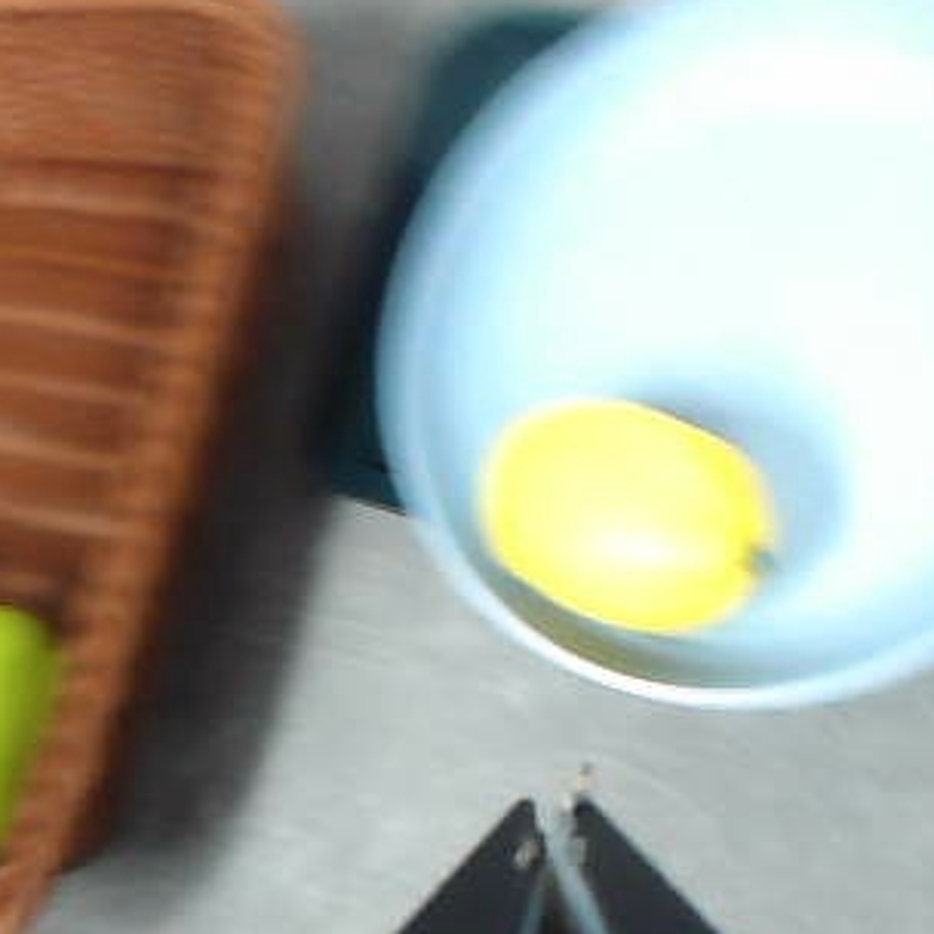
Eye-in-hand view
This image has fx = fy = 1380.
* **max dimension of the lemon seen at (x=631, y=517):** 8 cm
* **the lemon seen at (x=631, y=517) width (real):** 5 cm
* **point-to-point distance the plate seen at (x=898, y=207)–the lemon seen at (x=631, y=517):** 12 cm
